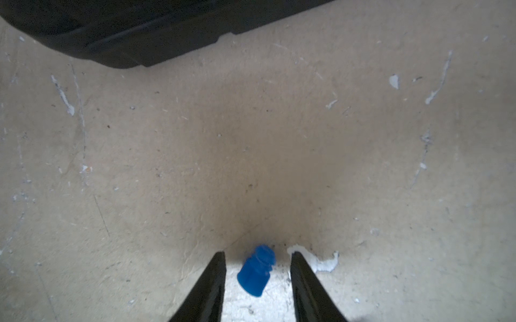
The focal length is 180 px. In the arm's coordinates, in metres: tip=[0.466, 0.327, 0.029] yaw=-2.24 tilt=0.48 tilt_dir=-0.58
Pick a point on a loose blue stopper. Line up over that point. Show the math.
Loose blue stopper: at (252, 275)
Where the gripper would land: (258, 260)
Error right in the picture ≈ -0.003 m
Error up in the picture ≈ -0.006 m
Picture right, in the arm's axes = (cos(yaw), sin(yaw)) = (cos(-2.24), sin(-2.24)) = (-0.620, -0.784)
Picture up, in the arm's axes = (-sin(yaw), cos(yaw)) = (0.784, -0.620)
Move = error right * picture right + error up * picture up = -0.003 * (-0.620, -0.784) + (-0.006) * (0.784, -0.620) = (-0.003, 0.006) m
New position = tip + move = (0.466, 0.327) + (-0.003, 0.006) = (0.463, 0.333) m
Distance to move = sqrt((-0.003)^2 + 0.006^2) = 0.007 m
Already lined up (within 0.02 m)? 0.007 < 0.02, so yes
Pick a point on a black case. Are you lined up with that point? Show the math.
Black case: at (140, 33)
Where the gripper would land: (258, 260)
Error right in the picture ≈ -0.049 m
Error up in the picture ≈ 0.099 m
Picture right, in the arm's axes = (cos(yaw), sin(yaw)) = (cos(-2.24), sin(-2.24)) = (-0.620, -0.784)
Picture up, in the arm's axes = (-sin(yaw), cos(yaw)) = (0.784, -0.620)
Move = error right * picture right + error up * picture up = -0.049 * (-0.620, -0.784) + 0.099 * (0.784, -0.620) = (0.108, -0.023) m
New position = tip + move = (0.466, 0.327) + (0.108, -0.023) = (0.574, 0.304) m
Distance to move = sqrt(0.108^2 + (-0.023)^2) = 0.110 m
Lined up (within 0.02 m)? 0.110 >= 0.02, so no
